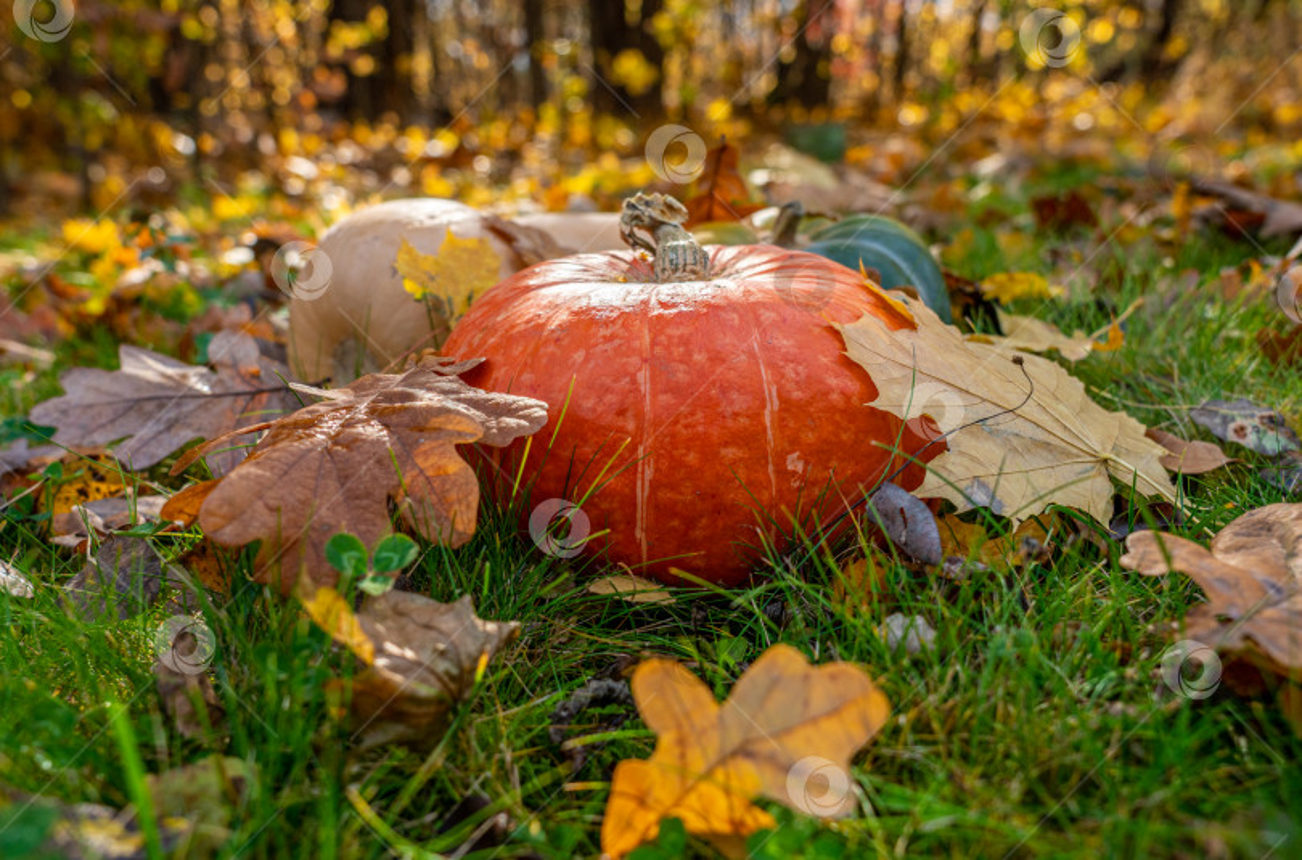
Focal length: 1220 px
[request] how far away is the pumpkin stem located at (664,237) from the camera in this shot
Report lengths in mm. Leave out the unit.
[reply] 584
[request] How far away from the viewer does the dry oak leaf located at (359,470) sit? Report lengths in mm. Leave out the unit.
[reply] 461
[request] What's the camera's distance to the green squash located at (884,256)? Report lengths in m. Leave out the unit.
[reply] 0.702
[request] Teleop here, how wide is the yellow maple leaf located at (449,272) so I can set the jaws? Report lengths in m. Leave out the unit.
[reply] 0.053
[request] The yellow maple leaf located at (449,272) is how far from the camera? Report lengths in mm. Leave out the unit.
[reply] 650
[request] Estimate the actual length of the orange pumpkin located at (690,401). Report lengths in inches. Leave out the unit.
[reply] 8.4
